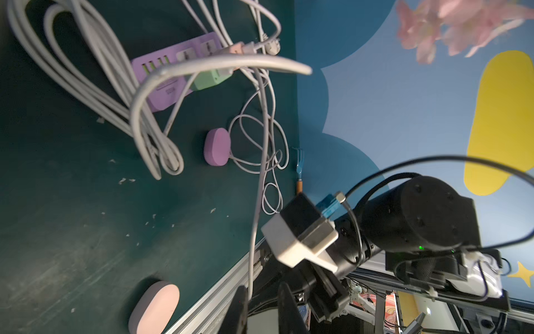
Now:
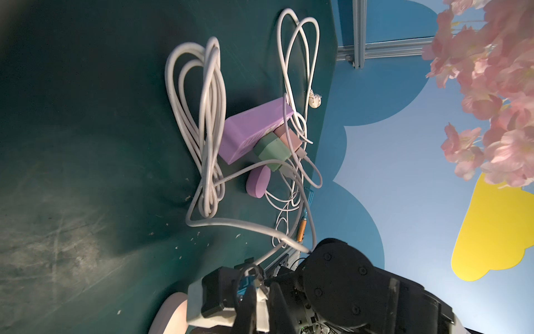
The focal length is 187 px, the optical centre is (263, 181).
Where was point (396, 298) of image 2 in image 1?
moved
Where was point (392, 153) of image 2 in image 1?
[378, 82]
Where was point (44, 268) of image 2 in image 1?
out of view
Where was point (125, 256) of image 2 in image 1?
[56, 255]
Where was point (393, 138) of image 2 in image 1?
[376, 65]
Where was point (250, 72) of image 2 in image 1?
[161, 26]
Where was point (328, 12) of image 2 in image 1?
out of view
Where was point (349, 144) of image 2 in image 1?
[330, 89]
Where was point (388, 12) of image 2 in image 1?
out of view
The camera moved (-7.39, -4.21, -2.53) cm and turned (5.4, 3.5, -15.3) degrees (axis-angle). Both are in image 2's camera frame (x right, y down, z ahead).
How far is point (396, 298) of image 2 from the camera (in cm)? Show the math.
Match in image 1: it moved, so can't triangulate
Estimated depth ≈ 14.5 cm
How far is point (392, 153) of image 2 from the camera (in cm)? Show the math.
Match in image 1: (378, 82)
Lens distortion: small, but non-square pixels can throw off triangulation
Estimated depth ≈ 67.5 cm
